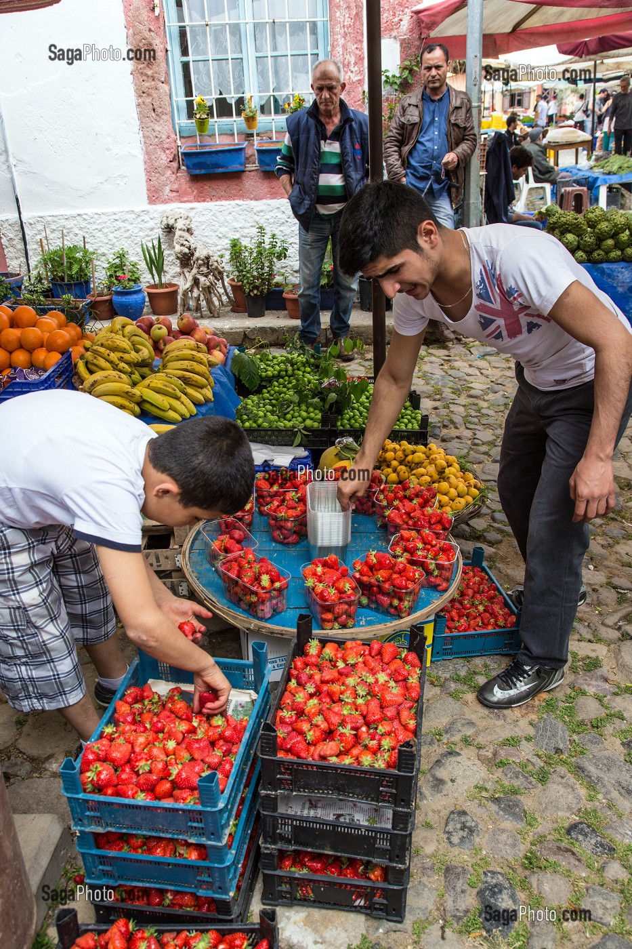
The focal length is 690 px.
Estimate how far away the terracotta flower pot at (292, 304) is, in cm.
868.8
